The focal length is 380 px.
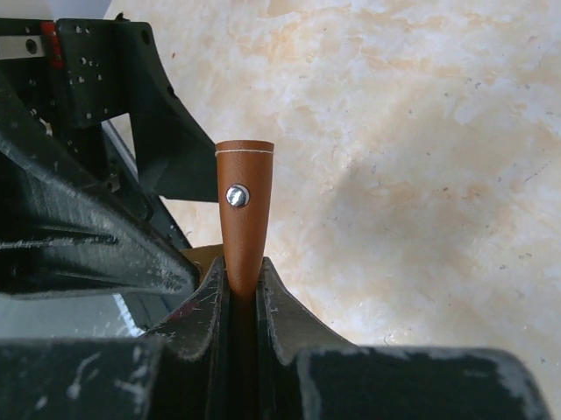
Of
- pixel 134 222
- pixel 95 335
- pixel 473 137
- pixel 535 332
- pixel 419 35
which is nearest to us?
pixel 134 222

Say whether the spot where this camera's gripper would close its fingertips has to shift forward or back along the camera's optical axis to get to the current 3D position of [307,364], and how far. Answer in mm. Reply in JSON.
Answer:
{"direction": "back", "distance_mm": 115}

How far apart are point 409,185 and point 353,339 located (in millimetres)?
121

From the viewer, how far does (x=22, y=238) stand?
13.8 cm

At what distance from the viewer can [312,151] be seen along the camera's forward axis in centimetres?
32.9

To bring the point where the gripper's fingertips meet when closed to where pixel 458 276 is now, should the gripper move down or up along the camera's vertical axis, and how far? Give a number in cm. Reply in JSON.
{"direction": "down", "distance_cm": 2.2}

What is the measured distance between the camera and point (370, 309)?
0.28 metres

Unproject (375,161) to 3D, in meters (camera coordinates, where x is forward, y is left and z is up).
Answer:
(0.297, -0.073, 0.037)

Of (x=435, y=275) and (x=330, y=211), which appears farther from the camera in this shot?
(x=330, y=211)

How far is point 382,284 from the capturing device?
28.0 centimetres

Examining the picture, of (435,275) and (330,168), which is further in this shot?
(330,168)

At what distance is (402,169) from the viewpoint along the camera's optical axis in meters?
0.28

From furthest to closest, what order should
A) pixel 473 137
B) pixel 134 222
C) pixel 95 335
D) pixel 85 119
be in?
1. pixel 95 335
2. pixel 473 137
3. pixel 85 119
4. pixel 134 222

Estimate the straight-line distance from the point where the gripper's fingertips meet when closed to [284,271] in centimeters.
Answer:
18.3

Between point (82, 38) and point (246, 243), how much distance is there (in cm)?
14.6

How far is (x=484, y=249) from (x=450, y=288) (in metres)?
0.03

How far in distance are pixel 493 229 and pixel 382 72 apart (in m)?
0.14

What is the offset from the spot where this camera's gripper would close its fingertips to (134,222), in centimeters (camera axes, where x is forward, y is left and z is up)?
(-1.3, 4.0, 1.7)

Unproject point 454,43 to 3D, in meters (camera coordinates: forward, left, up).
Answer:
(0.277, -0.124, 0.119)

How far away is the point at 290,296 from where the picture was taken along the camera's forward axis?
0.10m

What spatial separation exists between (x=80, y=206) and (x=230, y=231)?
0.06 metres

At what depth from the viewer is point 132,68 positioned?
20.4 centimetres

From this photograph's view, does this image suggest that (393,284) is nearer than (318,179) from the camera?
Yes

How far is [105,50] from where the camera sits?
0.636 feet

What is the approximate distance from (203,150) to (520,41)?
21.7cm

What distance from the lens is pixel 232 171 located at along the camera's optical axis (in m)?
0.11

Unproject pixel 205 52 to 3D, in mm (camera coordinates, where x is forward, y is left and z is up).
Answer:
(427, 86, 180)
